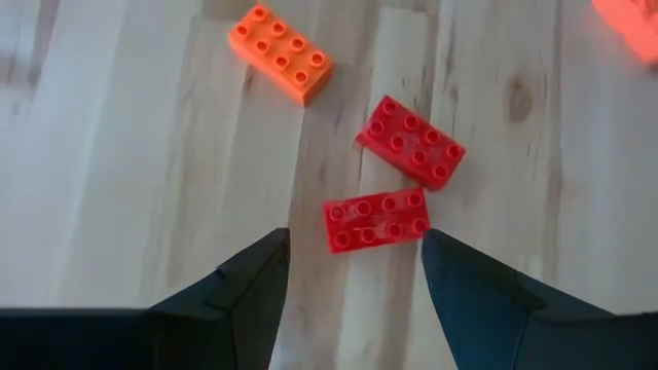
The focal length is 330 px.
Operator: How far does the orange block near (280, 53) lie from the point of view of this shot? In inches, please.
Robot: It's about 8.4in away.
Operator: How far away does the surface at (351, 257) sit from the point where this was shot? In inches, please.
Robot: About 8.7in.
Operator: is the surface at (397, 212) closer than 10in to the camera
Yes or no?
Robot: Yes
Operator: Estimate how far from the lens the surface at (228, 58) is. In inches, please.
Robot: The surface at (228, 58) sits about 9.1in away.
Operator: Straight-line distance, the surface at (228, 58) to the orange block near (280, 53)? In inches, please.
Robot: They're about 1.7in apart.
Operator: Say the depth of the surface at (408, 320). In inches, please.
Robot: The surface at (408, 320) sits about 8.6in away.
